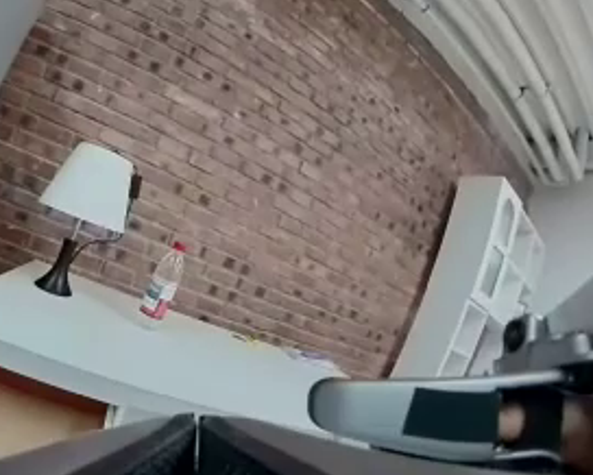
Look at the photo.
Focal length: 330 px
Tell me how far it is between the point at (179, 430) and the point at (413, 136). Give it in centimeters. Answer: 193.7
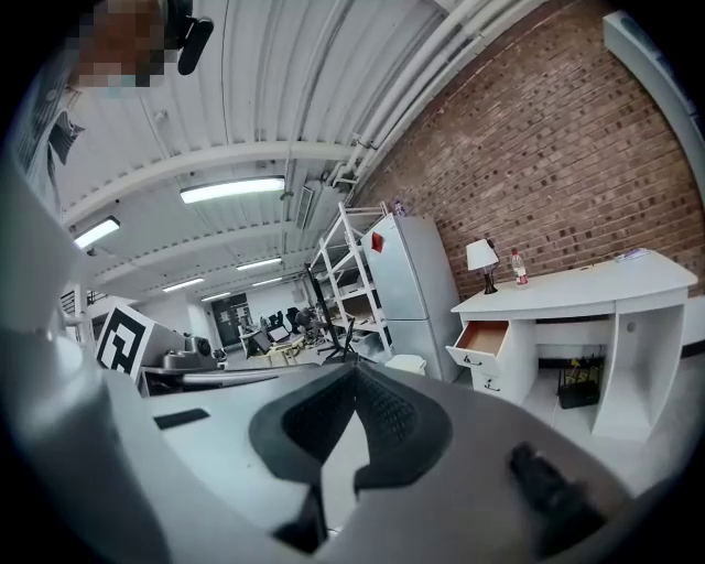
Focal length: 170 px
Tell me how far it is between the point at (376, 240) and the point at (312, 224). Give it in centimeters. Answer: 233.6
